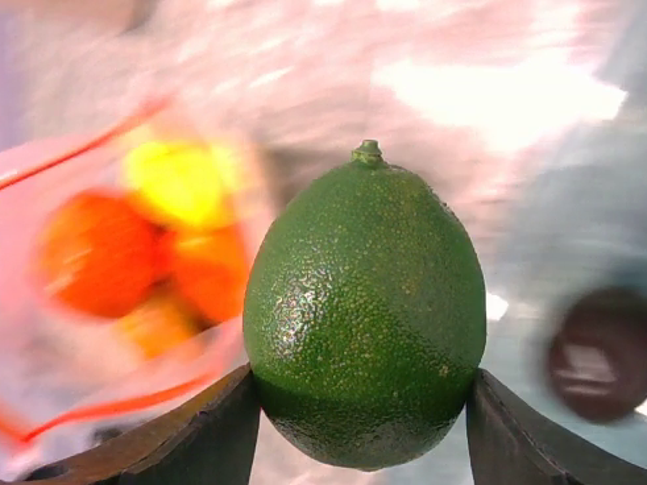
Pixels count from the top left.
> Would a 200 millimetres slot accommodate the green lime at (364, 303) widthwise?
yes
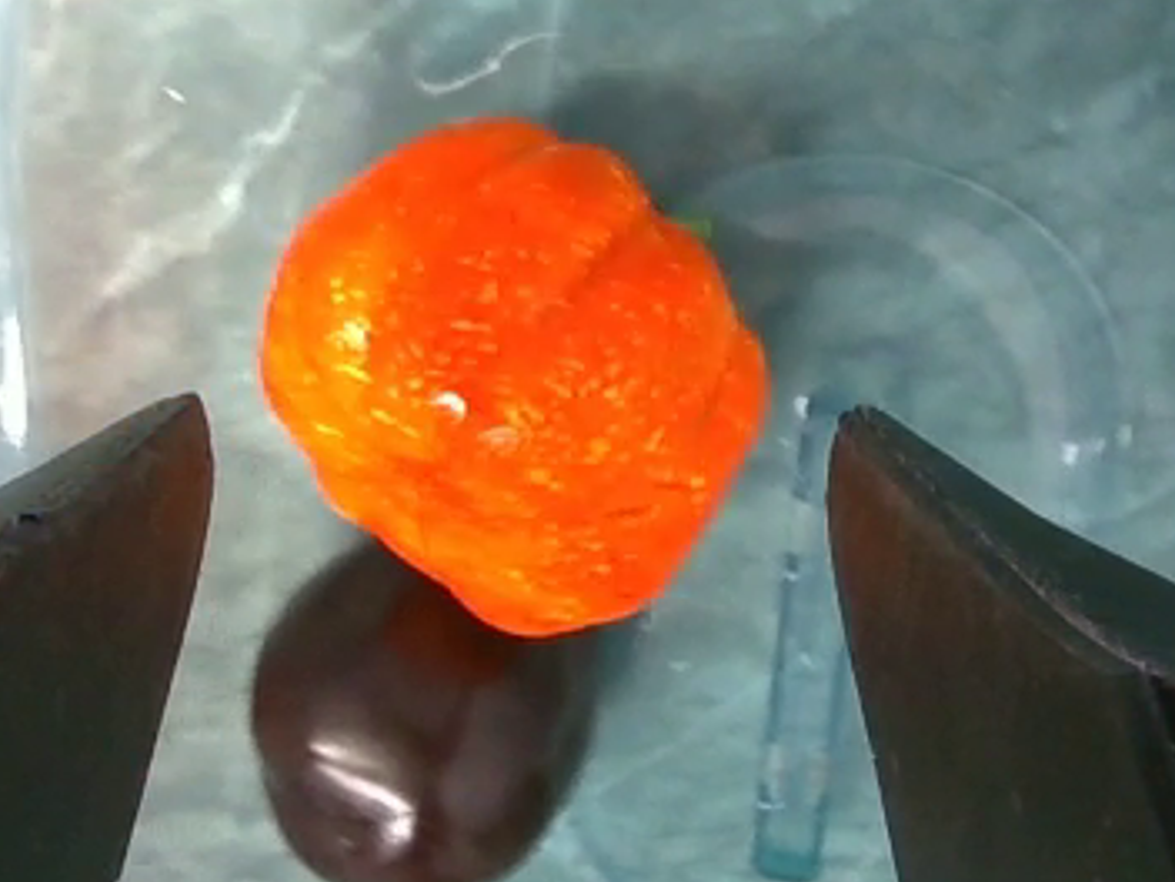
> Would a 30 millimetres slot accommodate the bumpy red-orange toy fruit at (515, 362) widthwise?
no
